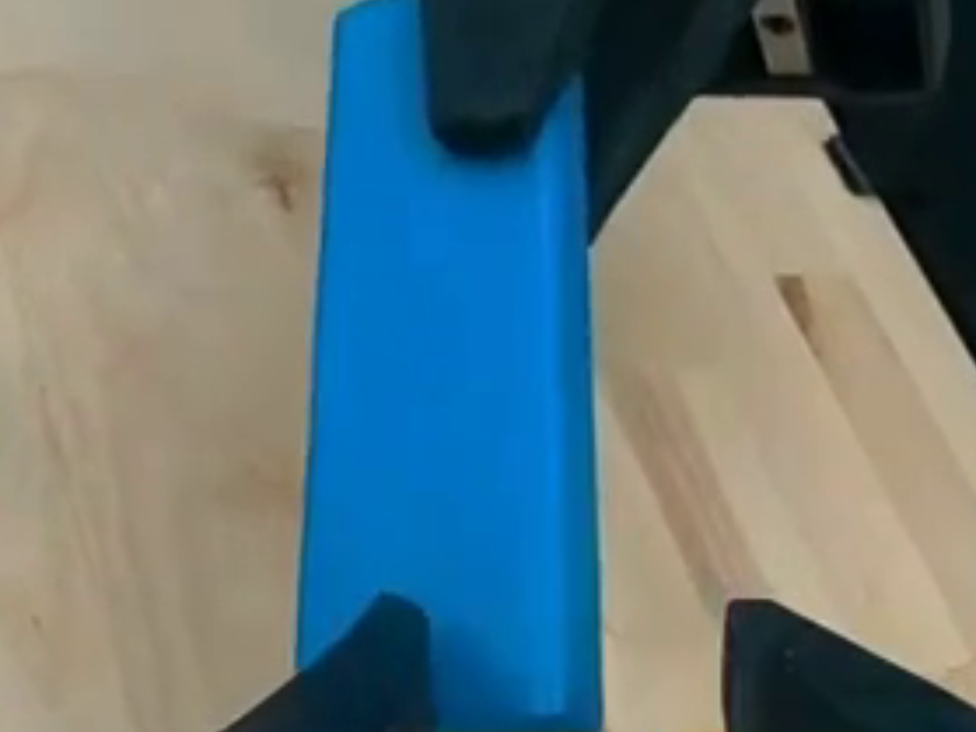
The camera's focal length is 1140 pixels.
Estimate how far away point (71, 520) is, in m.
0.201
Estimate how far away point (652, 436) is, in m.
0.294
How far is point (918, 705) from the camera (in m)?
0.081
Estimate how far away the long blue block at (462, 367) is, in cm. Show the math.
Real span: about 2.9 cm
Endpoints: (313, 367), (589, 367)
Span in the image = 589 - 313 = 276 px
Distance from the camera = focal length * real span / span in the image = 1140 * 2.9 / 276 = 12.0 cm
